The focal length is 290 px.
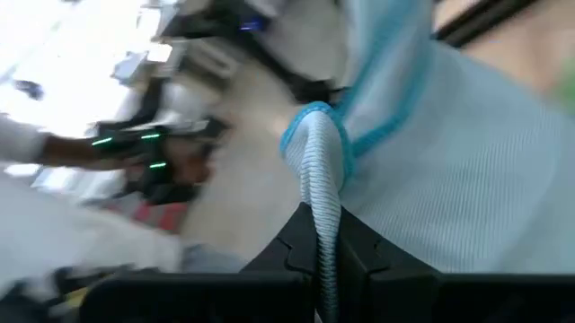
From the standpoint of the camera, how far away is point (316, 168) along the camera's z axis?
0.096 metres

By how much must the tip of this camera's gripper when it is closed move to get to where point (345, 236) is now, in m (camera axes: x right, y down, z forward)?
(0.005, 0.001, -0.033)

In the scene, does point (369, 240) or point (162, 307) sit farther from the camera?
point (369, 240)

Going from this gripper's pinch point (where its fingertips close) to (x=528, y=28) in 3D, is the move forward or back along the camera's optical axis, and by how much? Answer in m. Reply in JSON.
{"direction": "forward", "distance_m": 0.317}

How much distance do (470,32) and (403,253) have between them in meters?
0.583

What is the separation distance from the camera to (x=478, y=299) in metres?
0.035

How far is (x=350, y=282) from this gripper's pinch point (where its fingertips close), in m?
0.042

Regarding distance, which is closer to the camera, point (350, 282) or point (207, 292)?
point (207, 292)

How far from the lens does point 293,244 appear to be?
0.230ft

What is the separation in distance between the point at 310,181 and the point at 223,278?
2.46 inches

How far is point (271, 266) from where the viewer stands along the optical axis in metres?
0.060

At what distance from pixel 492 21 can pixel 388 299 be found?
1.959 ft

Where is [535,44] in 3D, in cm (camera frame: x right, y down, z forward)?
(35.0, -16.9, 40.6)

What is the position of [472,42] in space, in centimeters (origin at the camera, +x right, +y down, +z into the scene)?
(32.8, -21.5, 50.9)

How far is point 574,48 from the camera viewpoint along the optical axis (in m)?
0.361

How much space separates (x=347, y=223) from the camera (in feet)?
0.273

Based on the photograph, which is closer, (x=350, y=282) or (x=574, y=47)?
(x=350, y=282)

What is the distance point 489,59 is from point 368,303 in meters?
0.543

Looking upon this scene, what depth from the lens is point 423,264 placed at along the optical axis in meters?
0.062

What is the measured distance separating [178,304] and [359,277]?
0.040 meters

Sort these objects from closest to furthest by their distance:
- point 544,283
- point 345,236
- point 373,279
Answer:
1. point 544,283
2. point 373,279
3. point 345,236

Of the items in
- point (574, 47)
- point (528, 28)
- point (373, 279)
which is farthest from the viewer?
point (528, 28)

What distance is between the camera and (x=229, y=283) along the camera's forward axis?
0.113 ft

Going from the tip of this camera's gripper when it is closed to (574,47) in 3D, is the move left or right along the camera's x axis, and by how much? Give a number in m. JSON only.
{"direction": "right", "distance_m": 0.349}

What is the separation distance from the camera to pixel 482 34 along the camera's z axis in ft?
1.627

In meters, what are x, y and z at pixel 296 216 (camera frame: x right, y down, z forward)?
(0.003, 0.016, 0.089)
